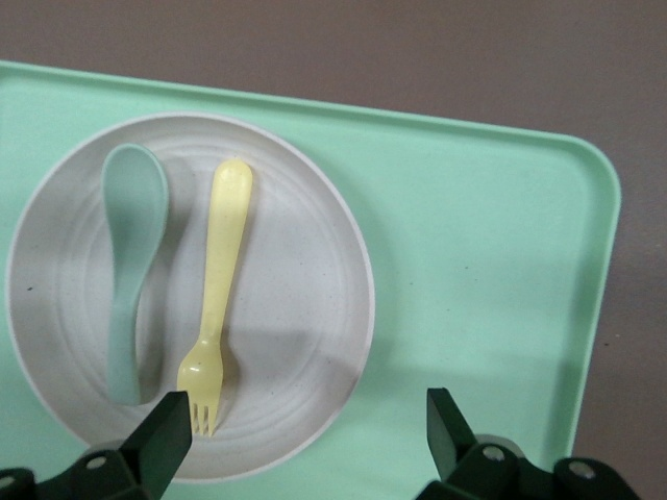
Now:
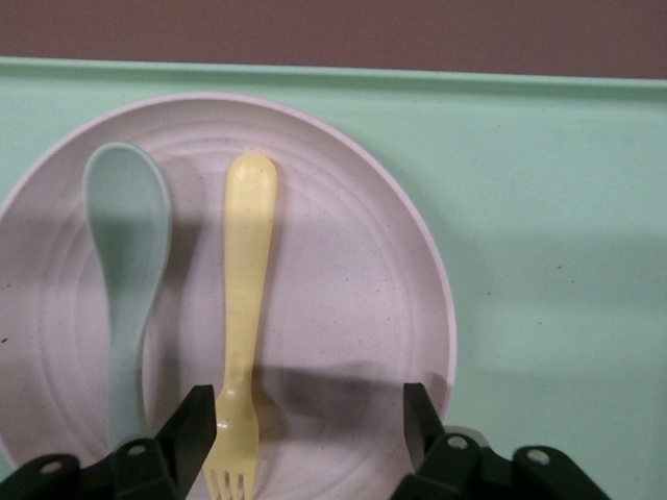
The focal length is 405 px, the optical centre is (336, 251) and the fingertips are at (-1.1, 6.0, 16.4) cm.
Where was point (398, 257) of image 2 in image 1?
[340, 249]
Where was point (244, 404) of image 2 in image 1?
[214, 353]
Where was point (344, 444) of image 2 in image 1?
[289, 391]
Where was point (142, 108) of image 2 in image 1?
[152, 120]
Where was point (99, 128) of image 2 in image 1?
[118, 132]
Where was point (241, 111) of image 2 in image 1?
[228, 128]
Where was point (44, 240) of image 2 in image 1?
[66, 213]
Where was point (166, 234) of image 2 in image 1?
[163, 217]
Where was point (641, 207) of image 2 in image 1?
[531, 227]
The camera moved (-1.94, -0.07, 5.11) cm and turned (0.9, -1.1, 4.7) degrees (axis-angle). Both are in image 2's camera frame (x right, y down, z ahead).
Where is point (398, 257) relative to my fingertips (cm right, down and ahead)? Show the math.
Match in image 1: (340, 249)
Lens distortion: small
Corrected for the turn = (340, 249) rotated by (-0.9, 1.1, -4.7) degrees = (348, 255)
Parallax in x = 348 - 398 = -50 px
Pixels from centre = 348 - 336 = 12 px
Depth = (focal length · move right - pixels from centre · move ahead) / parallax = (405 · (-1.94) - 12 · 5.11) / (-50) = (-785.7 - 61.32) / (-50) = -847.02 / (-50) = 16.9 cm
Right of the camera = (x - centre x) · depth / focal length = (398 - 336) · 16.9 / 405 = 2.6 cm
Down from the camera = (y - centre y) · depth / focal length = (257 - 251) · 16.9 / 405 = 0.3 cm
Offset = (right, down, depth) - fingertips = (2.6, 0.3, 16.9) - (-1.1, 6.0, 16.4) = (3.7, -5.7, 0.5) cm
Is that point where the fingertips would close? no
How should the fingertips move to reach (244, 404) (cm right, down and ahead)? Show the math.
Match in image 1: (214, 353)
Lens distortion: small
Corrected for the turn = (214, 353) rotated by (-0.9, 1.1, -4.7) degrees = (231, 369)
Parallax in y = 369 - 404 = -35 px
Pixels from centre = 369 - 251 = 118 px
Depth = (focal length · move down - pixels from centre · move ahead) / parallax = (405 · (-0.07) - 118 · 5.11) / (-35) = (-28.35 - 602.98) / (-35) = -631.33 / (-35) = 18.0 cm
Right of the camera = (x - centre x) · depth / focal length = (244 - 336) · 18.0 / 405 = -4.1 cm
Down from the camera = (y - centre y) · depth / focal length = (404 - 251) · 18.0 / 405 = 6.8 cm
Offset = (right, down, depth) - fingertips = (-4.1, 6.8, 18.0) - (-1.1, 6.0, 16.4) = (-3.0, 0.8, 1.6) cm
Is that point where the fingertips would close? no
